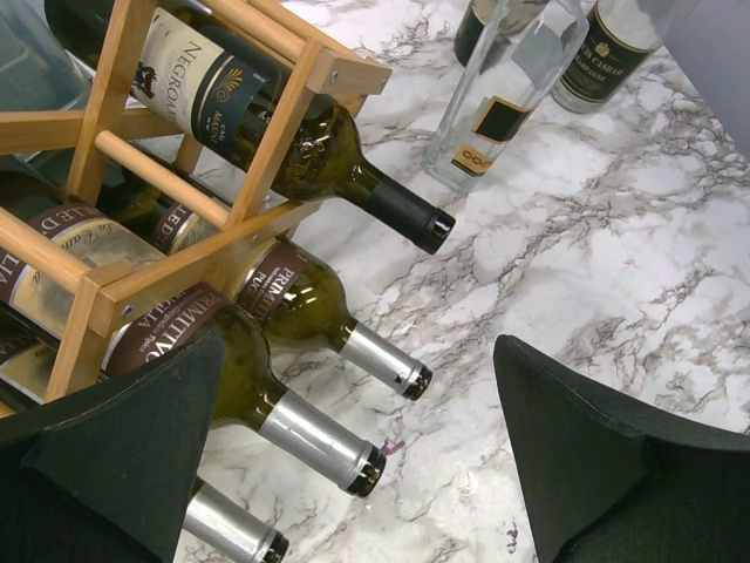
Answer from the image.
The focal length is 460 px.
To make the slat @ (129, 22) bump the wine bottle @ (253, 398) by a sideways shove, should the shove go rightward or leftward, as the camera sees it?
rightward

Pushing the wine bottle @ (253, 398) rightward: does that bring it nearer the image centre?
yes

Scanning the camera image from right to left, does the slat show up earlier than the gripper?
no

